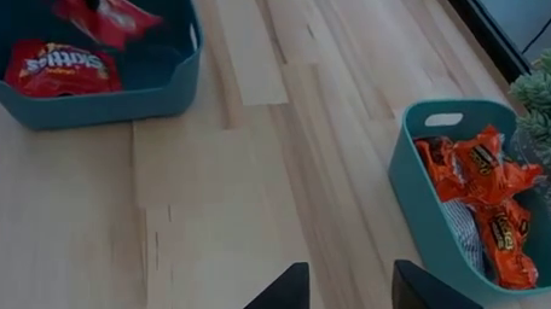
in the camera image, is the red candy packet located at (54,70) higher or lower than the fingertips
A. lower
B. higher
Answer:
B
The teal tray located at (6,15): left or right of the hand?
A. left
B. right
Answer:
A
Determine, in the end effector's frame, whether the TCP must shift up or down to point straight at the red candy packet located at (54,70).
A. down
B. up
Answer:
B
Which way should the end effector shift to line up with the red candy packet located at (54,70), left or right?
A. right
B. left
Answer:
B
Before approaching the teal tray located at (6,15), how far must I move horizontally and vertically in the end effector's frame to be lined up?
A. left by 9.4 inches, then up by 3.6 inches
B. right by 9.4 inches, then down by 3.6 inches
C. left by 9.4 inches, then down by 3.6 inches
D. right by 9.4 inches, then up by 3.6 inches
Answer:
A
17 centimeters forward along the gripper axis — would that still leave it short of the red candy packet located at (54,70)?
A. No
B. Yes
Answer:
B
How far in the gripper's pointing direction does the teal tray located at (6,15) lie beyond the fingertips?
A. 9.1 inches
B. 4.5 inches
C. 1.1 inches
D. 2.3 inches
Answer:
A
